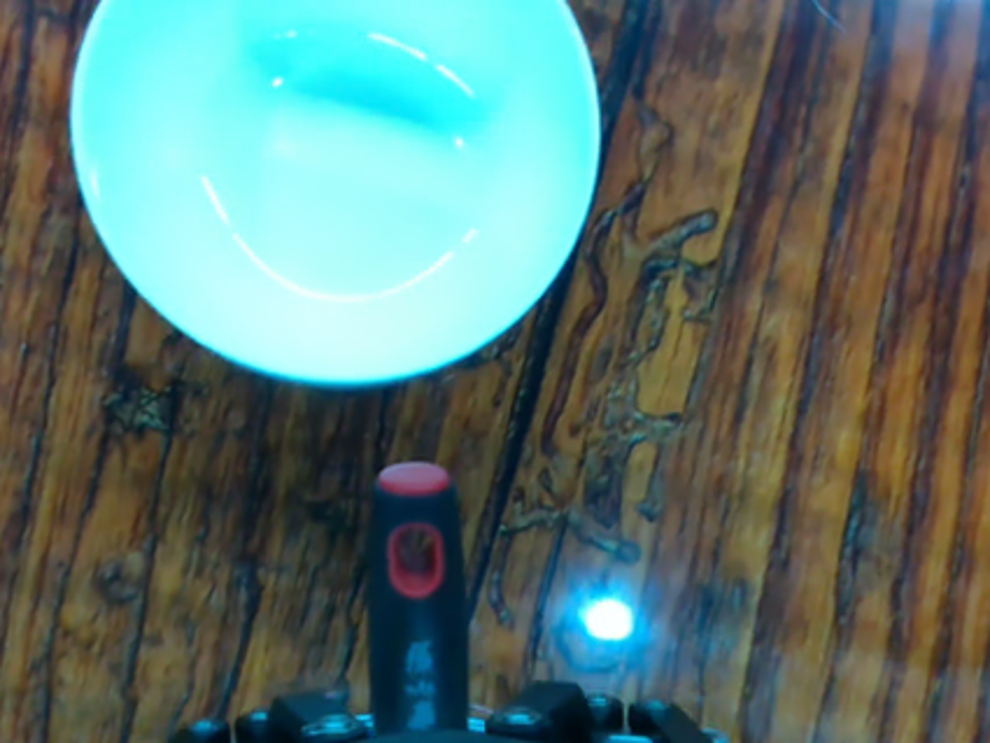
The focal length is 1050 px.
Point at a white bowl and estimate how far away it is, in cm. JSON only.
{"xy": [338, 147], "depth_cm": 37.5}
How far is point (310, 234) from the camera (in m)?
0.37
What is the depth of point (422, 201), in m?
0.38
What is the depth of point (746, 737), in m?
0.39
